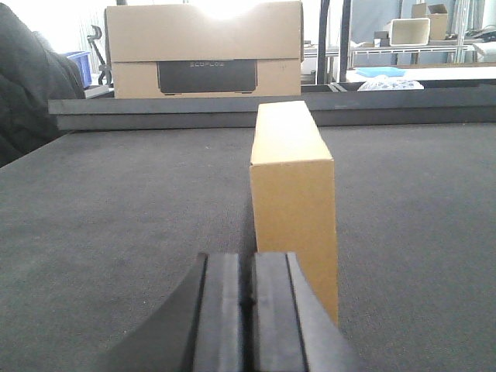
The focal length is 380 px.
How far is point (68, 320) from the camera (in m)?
0.334
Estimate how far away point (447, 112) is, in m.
0.911
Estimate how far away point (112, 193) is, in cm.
60.4
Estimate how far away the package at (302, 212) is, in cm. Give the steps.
Actual size ≈ 5.1 cm
Endpoints: (254, 214), (334, 211)
Apparent size = √((334 − 254)² + (214 − 211)²) = 80 px
Distance from the camera = focal length × actual size / apparent size = 380 × 5.1 / 80 = 24.2 cm
